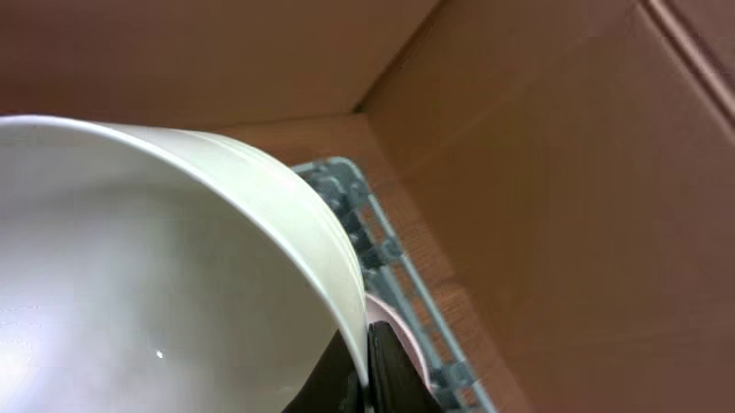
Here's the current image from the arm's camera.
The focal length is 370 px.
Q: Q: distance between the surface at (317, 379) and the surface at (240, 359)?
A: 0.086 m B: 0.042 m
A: A: 0.086 m
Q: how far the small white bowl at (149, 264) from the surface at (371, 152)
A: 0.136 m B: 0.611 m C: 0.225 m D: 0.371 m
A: B: 0.611 m
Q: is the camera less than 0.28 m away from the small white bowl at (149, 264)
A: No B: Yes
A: B: Yes
